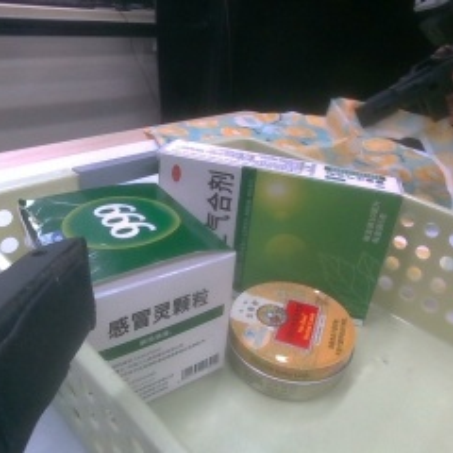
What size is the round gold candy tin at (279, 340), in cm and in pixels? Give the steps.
Actual span ≈ 6.5 cm
Edges: (231, 340), (353, 340)
Span in the image = 353 - 231 = 122 px
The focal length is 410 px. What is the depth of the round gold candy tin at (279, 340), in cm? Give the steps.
Distance from the camera = focal length * actual span / span in the image = 410 * 6.5 / 122 = 21.8 cm
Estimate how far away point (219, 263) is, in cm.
18.5
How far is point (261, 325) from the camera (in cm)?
22.2
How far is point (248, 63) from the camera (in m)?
1.390
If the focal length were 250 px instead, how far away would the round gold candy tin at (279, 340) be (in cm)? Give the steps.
Distance from the camera = focal length * actual span / span in the image = 250 * 6.5 / 122 = 13.3 cm
